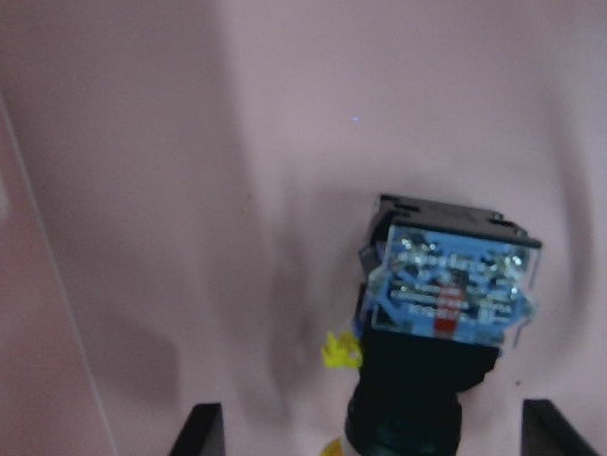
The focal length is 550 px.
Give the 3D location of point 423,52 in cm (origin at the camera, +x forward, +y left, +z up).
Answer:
(12.5, -2.8, 4.1)

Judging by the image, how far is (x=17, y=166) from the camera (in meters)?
0.137

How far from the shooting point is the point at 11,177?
5.37 inches

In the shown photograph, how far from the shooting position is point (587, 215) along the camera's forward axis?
0.135m

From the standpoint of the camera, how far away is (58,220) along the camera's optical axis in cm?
14.2

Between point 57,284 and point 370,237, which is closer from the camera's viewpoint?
point 370,237

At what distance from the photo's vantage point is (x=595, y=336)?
0.477 feet

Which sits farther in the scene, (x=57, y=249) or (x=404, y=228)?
(x=57, y=249)

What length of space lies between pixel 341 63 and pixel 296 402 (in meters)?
0.094

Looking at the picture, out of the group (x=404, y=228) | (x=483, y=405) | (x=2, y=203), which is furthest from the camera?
(x=483, y=405)

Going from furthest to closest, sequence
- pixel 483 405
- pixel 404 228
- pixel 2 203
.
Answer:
pixel 483 405 > pixel 2 203 > pixel 404 228

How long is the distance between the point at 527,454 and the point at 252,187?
0.106 metres

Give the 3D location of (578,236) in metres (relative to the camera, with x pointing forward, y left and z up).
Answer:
(0.137, -0.070, -0.002)

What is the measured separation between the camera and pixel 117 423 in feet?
0.531

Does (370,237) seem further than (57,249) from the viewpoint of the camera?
No

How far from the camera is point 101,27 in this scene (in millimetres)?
127

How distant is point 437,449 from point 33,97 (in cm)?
12.6

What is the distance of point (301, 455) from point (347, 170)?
0.087 metres

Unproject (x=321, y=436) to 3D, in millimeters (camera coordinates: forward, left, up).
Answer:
(161, -5, -61)

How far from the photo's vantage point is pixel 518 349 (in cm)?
14.8

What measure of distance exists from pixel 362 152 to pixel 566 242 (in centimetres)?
5.7

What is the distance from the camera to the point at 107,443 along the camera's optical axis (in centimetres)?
16.4

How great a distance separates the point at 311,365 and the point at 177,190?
6.0 cm
